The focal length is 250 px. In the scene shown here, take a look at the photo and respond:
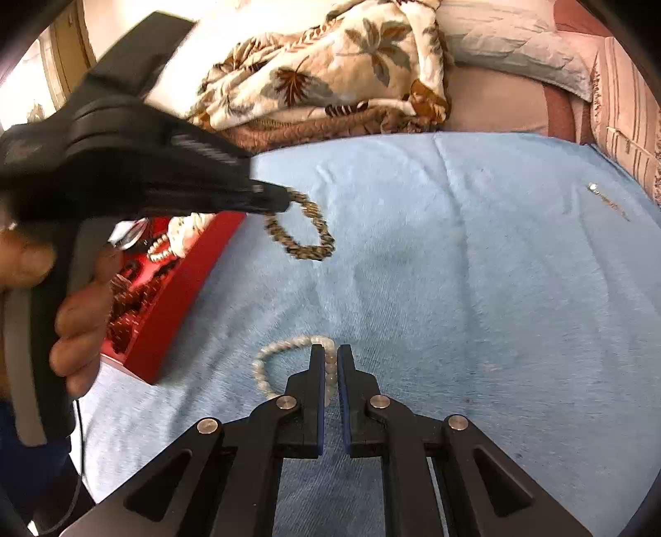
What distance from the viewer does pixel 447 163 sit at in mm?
283

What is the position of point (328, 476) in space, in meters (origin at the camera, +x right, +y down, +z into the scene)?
(0.001, 0.095, 0.100)

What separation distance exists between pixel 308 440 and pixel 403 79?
1.794 ft

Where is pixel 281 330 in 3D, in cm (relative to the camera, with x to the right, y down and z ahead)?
(-3.1, 3.2, 17.2)

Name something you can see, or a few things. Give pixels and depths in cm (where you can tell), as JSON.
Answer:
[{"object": "blue blanket", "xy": [474, 289], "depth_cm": 15.5}, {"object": "white bead bracelet", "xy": [285, 355]}]

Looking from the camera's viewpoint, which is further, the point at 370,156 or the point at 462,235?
the point at 370,156

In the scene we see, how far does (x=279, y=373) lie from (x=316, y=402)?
7.7cm

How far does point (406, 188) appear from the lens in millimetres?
259

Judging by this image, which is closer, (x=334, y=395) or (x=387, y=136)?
(x=334, y=395)

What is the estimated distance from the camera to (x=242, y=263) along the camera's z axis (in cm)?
23.8

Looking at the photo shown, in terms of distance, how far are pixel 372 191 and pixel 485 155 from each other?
0.20 m

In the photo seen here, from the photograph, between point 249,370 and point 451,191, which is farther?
point 451,191

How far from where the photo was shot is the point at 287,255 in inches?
9.04

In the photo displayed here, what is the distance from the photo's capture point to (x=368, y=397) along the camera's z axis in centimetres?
7.9

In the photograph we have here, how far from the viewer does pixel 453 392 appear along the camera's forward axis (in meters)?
0.12

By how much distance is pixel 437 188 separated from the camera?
0.25m

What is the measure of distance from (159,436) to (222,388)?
0.07m

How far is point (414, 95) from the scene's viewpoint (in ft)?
1.23
